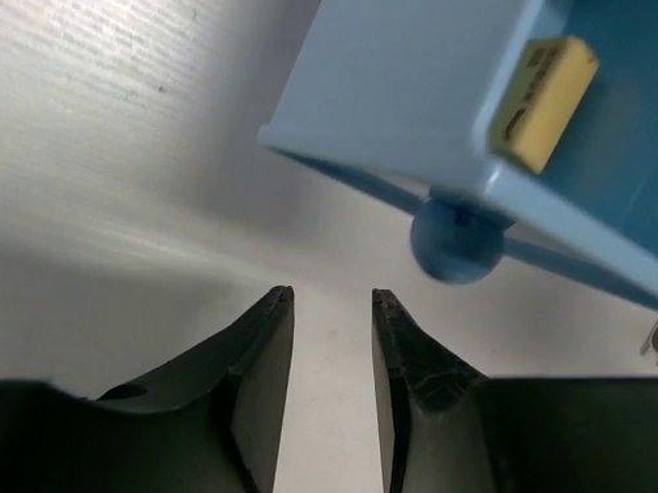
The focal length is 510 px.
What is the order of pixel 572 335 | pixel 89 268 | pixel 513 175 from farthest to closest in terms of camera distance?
pixel 572 335, pixel 89 268, pixel 513 175

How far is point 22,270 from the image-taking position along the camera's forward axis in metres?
0.18

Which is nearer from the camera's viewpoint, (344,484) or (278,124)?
(278,124)

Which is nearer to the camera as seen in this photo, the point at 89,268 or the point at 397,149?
the point at 397,149

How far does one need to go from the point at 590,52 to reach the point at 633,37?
0.01 m

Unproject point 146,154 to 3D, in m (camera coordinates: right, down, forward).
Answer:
(-0.065, -0.033, 0.185)

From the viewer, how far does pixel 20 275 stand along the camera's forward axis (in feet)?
0.58

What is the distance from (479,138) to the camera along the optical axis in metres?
0.06

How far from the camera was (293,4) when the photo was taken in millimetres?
195

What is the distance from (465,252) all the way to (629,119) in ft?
0.19

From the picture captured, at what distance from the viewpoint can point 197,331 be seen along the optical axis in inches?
8.18

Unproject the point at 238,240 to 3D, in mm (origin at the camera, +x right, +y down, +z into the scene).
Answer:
(-36, -2, 207)

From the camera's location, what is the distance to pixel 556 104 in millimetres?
123

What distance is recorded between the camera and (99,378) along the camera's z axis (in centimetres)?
19.6

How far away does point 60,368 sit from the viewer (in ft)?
0.62

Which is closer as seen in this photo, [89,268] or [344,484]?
[89,268]

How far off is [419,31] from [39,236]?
0.15m

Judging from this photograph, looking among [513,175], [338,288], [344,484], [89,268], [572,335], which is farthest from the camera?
[572,335]

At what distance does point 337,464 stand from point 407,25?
0.23 m

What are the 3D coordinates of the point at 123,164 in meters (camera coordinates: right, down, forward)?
(-0.072, -0.029, 0.182)

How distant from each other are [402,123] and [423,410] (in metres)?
0.04

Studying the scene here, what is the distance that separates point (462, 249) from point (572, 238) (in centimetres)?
3.6

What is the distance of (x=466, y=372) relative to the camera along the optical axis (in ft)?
0.28
